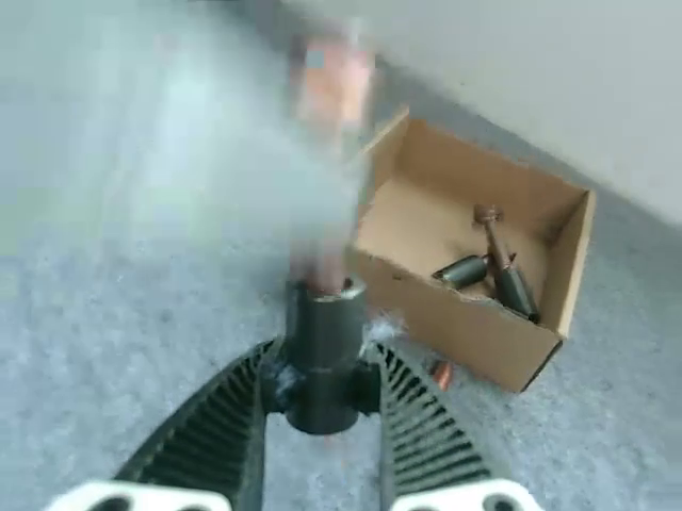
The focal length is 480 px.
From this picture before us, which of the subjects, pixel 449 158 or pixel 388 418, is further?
pixel 449 158

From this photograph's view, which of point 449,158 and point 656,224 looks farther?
point 656,224

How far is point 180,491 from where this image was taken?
72 millimetres

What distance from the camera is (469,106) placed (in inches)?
20.24

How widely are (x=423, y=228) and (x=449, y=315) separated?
0.115m

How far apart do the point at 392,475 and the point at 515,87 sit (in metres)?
0.464

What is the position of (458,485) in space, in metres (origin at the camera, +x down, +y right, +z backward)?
(0.037, 0.017, -0.077)

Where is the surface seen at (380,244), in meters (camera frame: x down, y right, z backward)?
(-0.008, 0.019, -0.332)

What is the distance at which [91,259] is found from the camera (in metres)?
0.280

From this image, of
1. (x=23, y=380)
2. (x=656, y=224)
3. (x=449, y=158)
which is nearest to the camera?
(x=23, y=380)

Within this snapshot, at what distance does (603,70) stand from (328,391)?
42.2 centimetres

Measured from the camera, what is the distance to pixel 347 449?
22.3 cm

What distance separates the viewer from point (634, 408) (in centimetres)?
26.9

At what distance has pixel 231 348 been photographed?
0.827 feet

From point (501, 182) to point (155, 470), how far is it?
1.073 feet

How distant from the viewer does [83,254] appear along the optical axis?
0.281 m

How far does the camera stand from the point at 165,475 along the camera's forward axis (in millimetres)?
76
